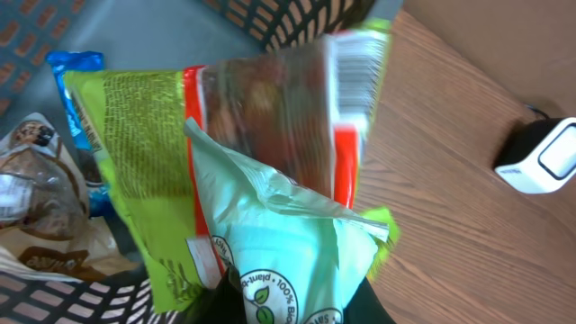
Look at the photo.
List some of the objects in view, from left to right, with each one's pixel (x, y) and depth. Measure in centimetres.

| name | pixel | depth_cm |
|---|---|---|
| brown plastic wrapper | [47, 230] | 28.0 |
| blue wrapper | [60, 62] | 32.3 |
| gray plastic basket | [131, 34] | 36.7 |
| white black electronic device | [541, 157] | 48.3 |

